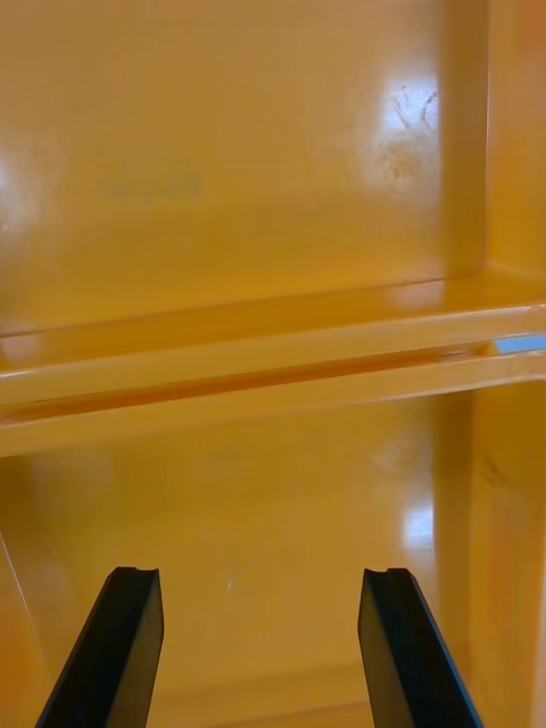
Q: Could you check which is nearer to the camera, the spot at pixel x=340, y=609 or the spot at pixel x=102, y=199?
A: the spot at pixel x=102, y=199
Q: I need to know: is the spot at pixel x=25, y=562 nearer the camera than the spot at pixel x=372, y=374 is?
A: no
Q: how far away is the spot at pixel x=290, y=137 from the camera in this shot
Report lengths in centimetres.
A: 22 cm
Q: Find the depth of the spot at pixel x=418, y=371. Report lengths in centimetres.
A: 20 cm
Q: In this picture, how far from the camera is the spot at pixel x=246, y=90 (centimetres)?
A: 22 cm
